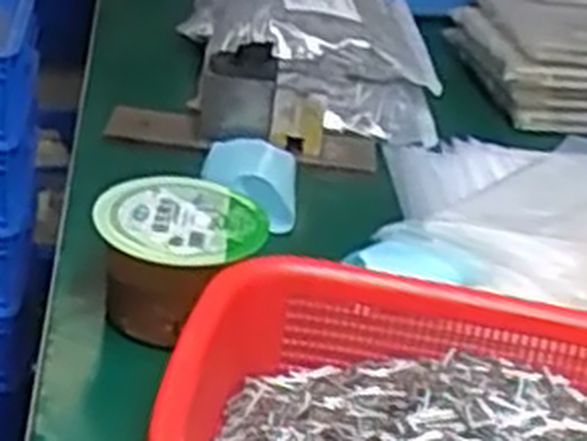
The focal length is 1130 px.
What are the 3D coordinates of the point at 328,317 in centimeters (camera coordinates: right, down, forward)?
(1.9, 5.2, 61.1)

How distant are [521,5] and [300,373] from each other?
60.8 centimetres

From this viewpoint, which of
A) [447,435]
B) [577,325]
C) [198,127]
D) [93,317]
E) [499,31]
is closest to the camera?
[447,435]

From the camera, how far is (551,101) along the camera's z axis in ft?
3.30

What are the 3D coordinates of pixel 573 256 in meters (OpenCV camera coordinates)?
(0.171, 0.022, 0.716)

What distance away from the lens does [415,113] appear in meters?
0.96

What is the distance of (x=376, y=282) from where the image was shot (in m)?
0.61

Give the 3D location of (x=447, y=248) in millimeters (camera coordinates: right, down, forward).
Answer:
(98, 18, 742)

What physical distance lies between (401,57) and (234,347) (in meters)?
0.42

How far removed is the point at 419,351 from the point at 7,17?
83.5 centimetres

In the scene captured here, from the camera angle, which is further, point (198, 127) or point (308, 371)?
point (198, 127)

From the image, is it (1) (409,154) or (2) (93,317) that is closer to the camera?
(2) (93,317)

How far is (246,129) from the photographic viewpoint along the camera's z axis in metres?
0.87

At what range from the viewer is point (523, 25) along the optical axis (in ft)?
3.55

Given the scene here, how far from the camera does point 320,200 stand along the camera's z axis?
2.902 feet

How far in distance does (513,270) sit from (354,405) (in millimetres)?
201

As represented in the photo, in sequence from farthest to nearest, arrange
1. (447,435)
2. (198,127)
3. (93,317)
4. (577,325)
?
1. (198,127)
2. (93,317)
3. (577,325)
4. (447,435)

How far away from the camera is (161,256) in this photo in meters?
0.62

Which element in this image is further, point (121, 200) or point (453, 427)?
point (121, 200)

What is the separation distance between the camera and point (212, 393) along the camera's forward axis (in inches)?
24.08

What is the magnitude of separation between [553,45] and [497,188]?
208mm

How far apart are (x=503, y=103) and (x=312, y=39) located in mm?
199

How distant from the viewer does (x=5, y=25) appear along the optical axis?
50.14 inches
